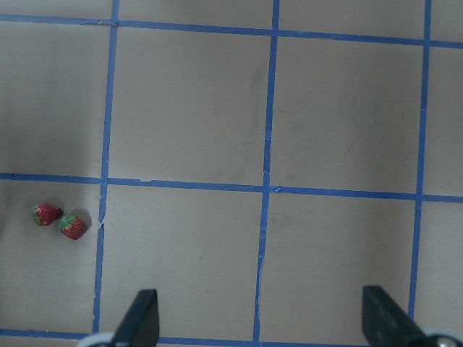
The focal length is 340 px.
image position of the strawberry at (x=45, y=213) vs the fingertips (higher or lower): higher
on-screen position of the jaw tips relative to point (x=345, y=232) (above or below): below
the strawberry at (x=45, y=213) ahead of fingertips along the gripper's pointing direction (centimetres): 32
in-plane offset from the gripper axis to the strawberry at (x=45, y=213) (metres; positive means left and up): (0.28, -0.03)
